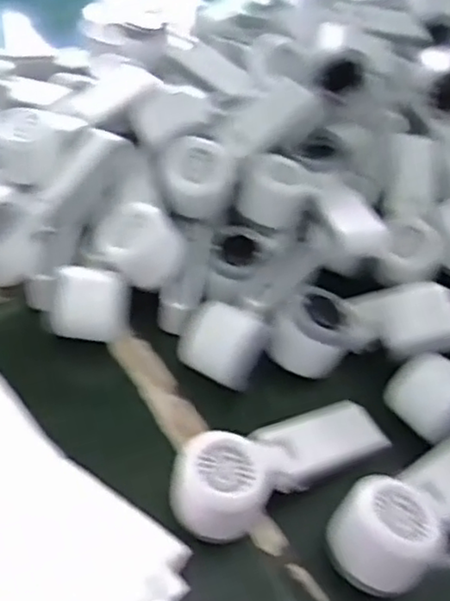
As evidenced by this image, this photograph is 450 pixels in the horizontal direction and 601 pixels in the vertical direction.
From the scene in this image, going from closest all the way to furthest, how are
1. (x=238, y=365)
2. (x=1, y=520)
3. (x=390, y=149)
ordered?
(x=1, y=520)
(x=238, y=365)
(x=390, y=149)

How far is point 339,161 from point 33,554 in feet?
1.463

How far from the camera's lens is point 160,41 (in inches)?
27.52

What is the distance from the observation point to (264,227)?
0.626 metres

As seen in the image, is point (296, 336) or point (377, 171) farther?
point (377, 171)

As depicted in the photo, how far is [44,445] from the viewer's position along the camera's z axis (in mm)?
456

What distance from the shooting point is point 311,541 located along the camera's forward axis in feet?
1.573

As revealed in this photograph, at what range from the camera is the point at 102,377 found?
0.542m

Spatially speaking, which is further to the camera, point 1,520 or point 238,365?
point 238,365

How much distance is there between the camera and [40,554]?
413 millimetres

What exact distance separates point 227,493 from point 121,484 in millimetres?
100

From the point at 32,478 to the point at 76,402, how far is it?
4.00 inches

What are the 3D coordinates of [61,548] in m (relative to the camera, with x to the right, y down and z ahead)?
(-0.101, 0.153, 0.417)

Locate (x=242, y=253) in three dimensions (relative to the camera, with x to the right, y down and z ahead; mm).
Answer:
(15, -41, 596)

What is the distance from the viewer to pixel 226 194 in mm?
605

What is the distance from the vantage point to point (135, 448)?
51.5 centimetres

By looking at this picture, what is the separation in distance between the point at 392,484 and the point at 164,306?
8.81 inches

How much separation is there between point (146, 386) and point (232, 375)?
0.071 metres

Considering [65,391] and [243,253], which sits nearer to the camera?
[65,391]

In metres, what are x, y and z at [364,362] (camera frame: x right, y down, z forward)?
(0.117, 0.052, 0.584)

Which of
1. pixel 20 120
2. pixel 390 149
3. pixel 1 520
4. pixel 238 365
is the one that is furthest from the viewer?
pixel 390 149

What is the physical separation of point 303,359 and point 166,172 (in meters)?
0.195

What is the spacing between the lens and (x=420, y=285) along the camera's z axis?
0.573m
